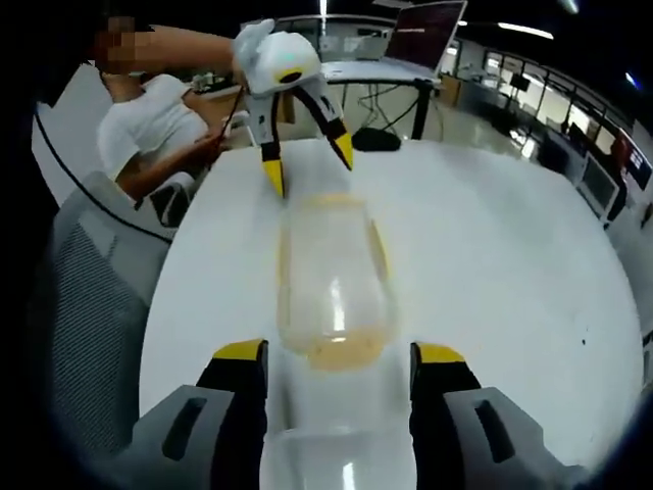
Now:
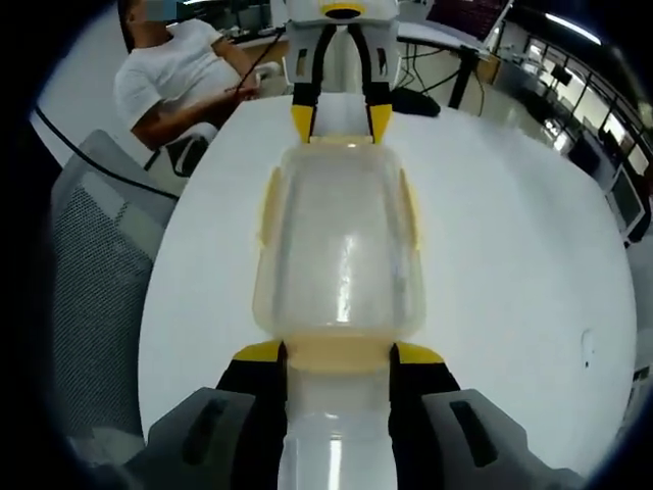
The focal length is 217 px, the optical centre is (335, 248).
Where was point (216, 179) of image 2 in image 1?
[205, 224]
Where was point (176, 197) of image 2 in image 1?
[168, 240]
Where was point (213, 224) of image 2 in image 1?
[205, 265]
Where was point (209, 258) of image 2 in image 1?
[204, 295]
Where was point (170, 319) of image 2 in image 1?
[170, 352]
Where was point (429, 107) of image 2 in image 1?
[390, 143]
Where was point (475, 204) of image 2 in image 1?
[440, 223]
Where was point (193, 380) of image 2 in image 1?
hidden
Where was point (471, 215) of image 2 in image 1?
[437, 233]
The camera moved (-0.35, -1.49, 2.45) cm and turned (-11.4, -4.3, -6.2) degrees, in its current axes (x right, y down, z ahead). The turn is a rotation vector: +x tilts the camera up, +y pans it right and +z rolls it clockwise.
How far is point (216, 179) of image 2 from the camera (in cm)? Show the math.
In image 1: (205, 224)
Lens distortion: too large to triangulate
Depth ~ 23.5 cm
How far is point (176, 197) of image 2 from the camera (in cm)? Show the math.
In image 1: (168, 240)
Lens distortion: too large to triangulate
Depth ~ 22.8 cm
